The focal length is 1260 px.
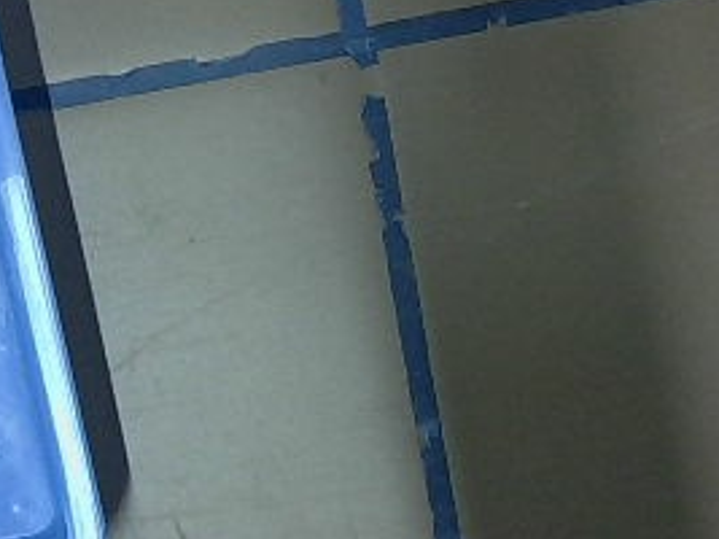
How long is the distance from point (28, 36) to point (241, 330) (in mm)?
136

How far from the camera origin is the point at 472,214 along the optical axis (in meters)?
0.479

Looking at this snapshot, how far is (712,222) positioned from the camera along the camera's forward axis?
48.3 centimetres

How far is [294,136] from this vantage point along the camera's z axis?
0.470 m

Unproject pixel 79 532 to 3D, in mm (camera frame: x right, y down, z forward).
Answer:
(-104, 97, 472)

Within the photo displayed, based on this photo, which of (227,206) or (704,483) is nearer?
(227,206)

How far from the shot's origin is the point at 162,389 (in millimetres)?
491

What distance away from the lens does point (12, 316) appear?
0.476 metres

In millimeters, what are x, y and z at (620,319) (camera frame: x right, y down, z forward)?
(101, 19, 490)

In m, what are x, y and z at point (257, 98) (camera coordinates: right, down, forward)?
(-0.038, -0.064, 0.466)

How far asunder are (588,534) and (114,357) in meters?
0.200

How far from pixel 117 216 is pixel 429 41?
13.5 centimetres

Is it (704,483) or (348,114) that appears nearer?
(348,114)

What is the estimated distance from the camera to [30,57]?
45.9cm

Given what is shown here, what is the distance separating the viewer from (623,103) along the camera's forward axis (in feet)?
1.544

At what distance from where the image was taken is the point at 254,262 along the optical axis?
48.0 centimetres

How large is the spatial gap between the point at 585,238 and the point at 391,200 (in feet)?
0.247

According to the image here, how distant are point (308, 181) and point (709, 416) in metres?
0.183

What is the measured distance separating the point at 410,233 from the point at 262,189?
0.192ft

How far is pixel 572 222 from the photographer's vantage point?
48.1 centimetres

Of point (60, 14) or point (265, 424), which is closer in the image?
point (60, 14)
